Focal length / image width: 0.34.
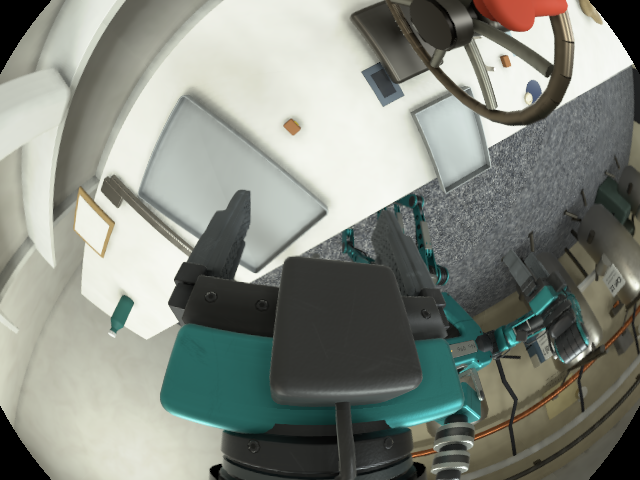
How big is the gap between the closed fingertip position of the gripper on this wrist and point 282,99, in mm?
324

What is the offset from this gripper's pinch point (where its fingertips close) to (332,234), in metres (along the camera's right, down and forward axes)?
(0.036, 0.004, 0.411)

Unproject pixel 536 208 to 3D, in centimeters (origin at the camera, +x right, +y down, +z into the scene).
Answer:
(240.8, -35.0, 153.6)

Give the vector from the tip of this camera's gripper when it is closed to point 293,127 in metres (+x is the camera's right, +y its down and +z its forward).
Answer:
(-0.047, -0.197, 0.218)

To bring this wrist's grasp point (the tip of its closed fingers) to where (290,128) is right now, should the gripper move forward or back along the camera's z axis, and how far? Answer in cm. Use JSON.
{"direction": "forward", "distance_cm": 21.9}

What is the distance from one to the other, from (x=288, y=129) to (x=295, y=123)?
1.8cm

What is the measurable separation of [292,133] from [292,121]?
0.02m

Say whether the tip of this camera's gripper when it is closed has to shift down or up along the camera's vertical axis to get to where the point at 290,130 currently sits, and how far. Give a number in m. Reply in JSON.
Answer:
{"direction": "up", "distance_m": 0.193}

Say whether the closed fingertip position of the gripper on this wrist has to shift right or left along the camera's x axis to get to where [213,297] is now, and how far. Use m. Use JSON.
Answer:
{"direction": "left", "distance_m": 0.032}

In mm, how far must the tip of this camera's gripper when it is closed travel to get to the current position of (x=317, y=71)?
336

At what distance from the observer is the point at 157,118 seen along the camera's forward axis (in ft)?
1.09

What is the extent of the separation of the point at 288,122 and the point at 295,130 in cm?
2.1

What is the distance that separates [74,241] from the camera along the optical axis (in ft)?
3.72

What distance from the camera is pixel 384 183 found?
478 millimetres

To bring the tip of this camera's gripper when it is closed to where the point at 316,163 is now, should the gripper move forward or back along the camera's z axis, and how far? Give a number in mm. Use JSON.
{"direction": "forward", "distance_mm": 285}

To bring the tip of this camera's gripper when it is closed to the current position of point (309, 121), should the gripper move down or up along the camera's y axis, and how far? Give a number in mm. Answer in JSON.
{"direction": "up", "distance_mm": 215}

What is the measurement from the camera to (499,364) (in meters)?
1.47

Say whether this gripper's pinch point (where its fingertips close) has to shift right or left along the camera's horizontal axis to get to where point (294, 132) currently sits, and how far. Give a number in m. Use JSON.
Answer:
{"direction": "left", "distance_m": 0.046}

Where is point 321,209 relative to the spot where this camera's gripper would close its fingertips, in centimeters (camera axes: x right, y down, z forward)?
(0.7, -5.4, 35.5)

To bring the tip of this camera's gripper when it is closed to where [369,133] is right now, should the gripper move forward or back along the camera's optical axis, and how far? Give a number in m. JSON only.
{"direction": "forward", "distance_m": 0.245}
